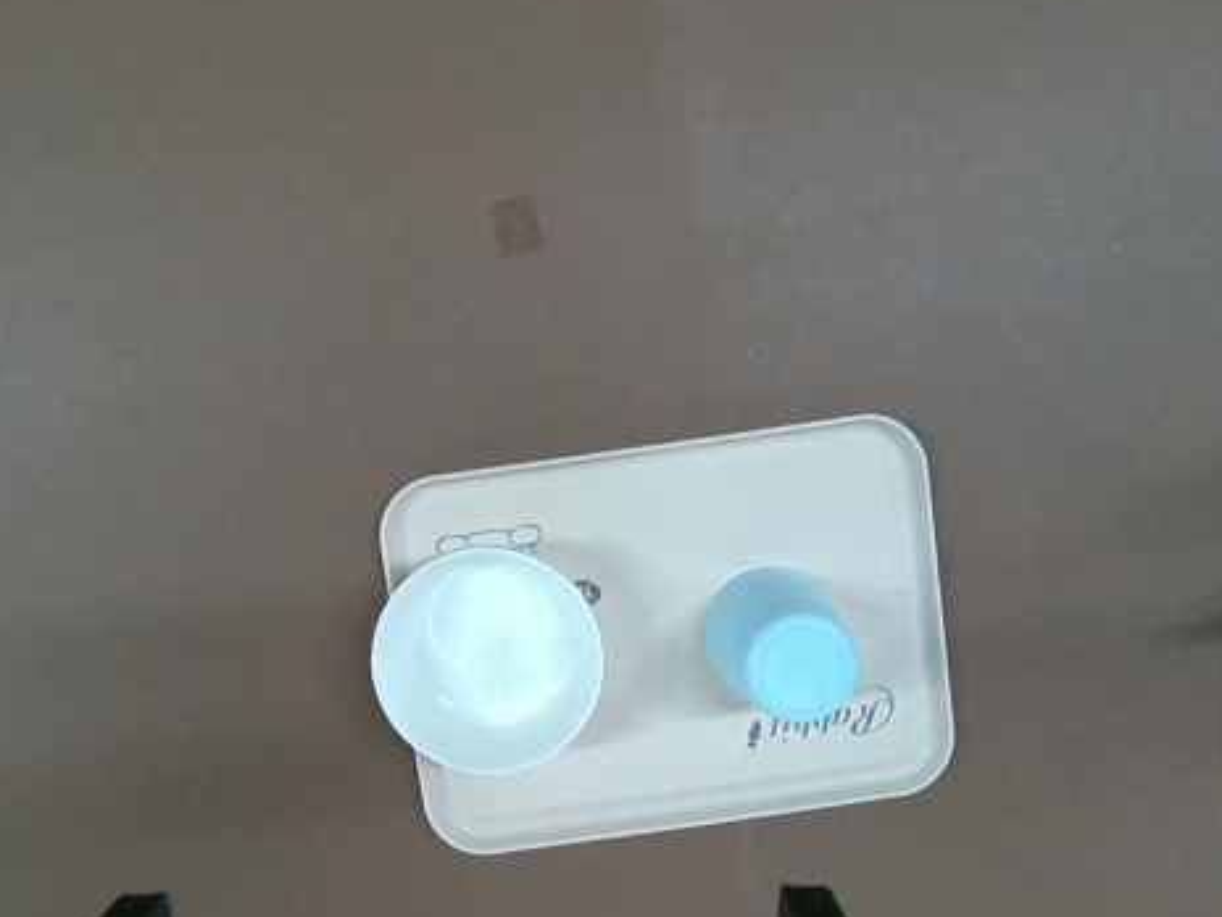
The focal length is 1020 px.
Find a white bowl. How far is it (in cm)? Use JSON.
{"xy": [488, 660], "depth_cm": 56.7}
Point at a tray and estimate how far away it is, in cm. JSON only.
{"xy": [880, 486], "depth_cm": 57.2}
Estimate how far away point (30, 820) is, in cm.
59.5
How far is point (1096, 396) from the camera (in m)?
0.569
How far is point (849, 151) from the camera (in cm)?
55.4
